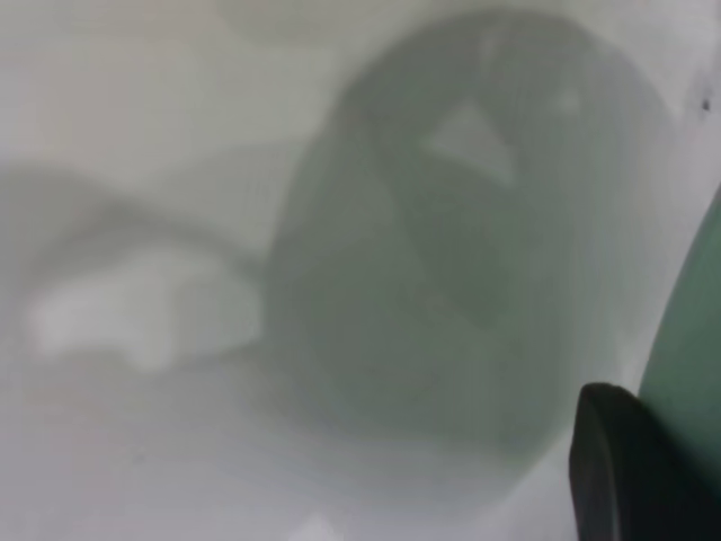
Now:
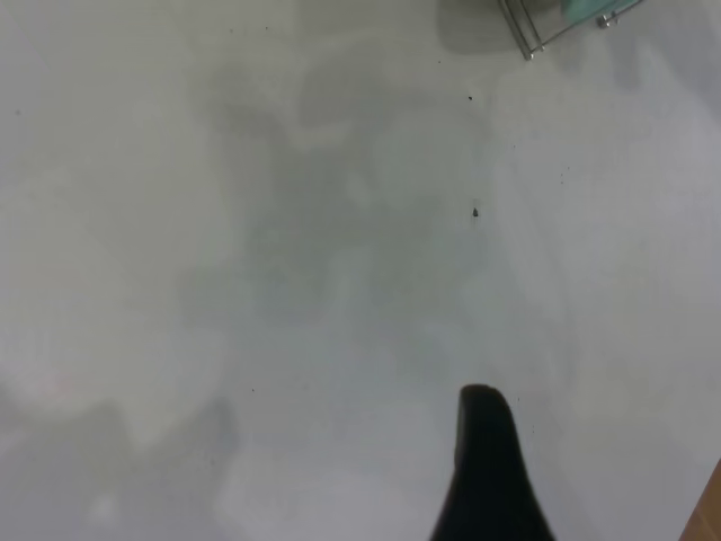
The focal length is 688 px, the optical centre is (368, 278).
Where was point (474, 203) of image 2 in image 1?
[702, 93]
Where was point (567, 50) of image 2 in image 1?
out of view
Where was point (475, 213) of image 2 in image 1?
[702, 106]
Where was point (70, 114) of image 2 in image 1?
out of view
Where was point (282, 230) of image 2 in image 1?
[485, 80]
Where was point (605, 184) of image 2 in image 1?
out of view
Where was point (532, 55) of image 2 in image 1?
out of view
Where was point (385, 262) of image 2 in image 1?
[595, 148]
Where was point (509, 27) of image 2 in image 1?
out of view
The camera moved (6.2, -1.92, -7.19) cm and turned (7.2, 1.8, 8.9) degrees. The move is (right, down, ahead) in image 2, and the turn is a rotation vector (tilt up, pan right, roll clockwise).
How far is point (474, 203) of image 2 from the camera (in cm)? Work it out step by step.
Match in image 1: (702, 93)
Lens distortion: small
With the camera's turn undone = (702, 93) rotated by (-7.2, -1.8, -8.9) degrees = (642, 140)
Parallax in x = 642 − 474 = 168 px
Pixels from centre = 642 − 368 = 274 px
Depth = (focal length × move right − pixels from centre × move ahead) / parallax = (688 × 6.2 − 274 × (-7.19)) / 168 = (4265.6 − (-1970.06)) / 168 = 6235.66 / 168 = 37.1 cm
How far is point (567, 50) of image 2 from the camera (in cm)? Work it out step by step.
Match in image 1: out of view, so can't triangulate
Depth by eye ≈ 44.6 cm
